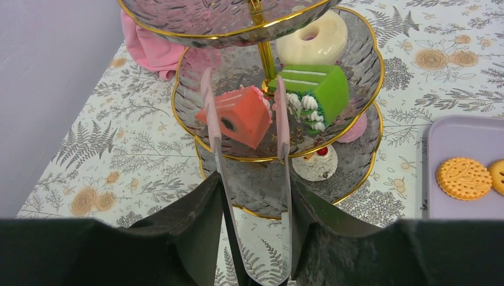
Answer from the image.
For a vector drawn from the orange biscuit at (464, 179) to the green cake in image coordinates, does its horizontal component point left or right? left
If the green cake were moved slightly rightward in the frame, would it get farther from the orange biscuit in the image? no
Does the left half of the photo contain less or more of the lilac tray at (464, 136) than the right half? less
